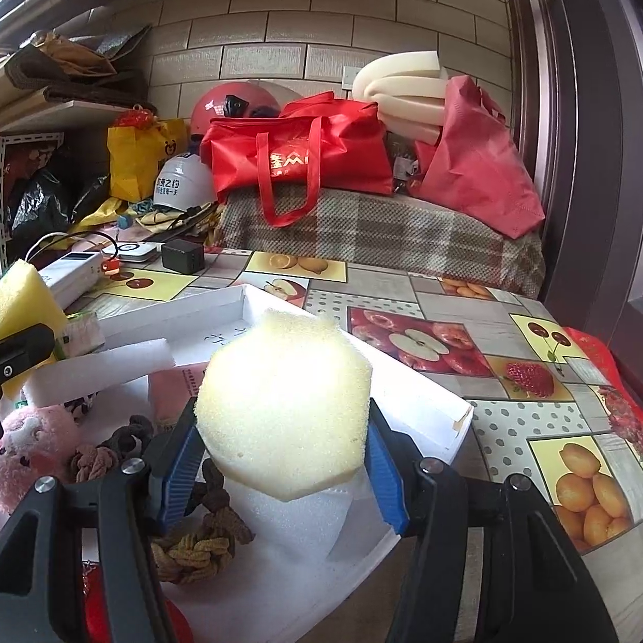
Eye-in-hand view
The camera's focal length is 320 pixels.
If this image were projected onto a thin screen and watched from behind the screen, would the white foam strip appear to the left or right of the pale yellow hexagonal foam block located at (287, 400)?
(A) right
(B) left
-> A
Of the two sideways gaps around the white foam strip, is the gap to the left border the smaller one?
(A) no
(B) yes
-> B
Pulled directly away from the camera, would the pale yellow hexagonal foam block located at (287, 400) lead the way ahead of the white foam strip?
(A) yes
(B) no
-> B
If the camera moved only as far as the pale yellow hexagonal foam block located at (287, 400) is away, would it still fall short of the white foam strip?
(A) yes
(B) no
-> A
